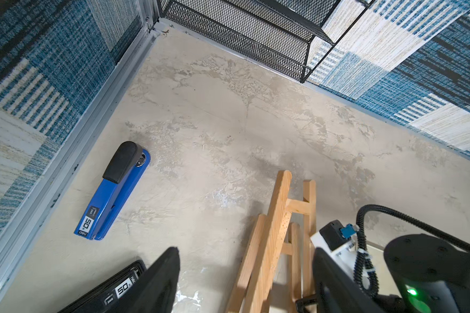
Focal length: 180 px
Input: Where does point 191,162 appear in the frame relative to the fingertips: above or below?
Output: above
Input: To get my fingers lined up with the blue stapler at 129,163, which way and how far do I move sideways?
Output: 7.3 inches left
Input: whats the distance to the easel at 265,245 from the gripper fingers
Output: 6.4 inches
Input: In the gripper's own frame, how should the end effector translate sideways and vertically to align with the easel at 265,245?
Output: 1.0 inches right, then 4.9 inches down
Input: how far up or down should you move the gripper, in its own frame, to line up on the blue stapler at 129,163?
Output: 2.0 inches down
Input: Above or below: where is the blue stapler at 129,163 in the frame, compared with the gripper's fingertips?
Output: above
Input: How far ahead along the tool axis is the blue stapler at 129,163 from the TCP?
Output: 7.2 inches
